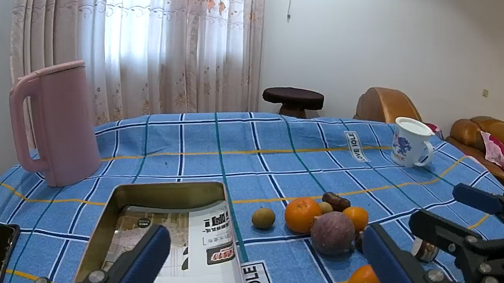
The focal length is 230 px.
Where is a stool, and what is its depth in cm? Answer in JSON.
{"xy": [296, 99], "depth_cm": 209.4}
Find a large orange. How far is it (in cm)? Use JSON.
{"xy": [300, 211], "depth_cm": 27.2}
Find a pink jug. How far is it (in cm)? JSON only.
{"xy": [76, 153], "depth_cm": 31.7}
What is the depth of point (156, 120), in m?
0.470
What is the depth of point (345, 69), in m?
2.352
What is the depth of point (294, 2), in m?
2.181
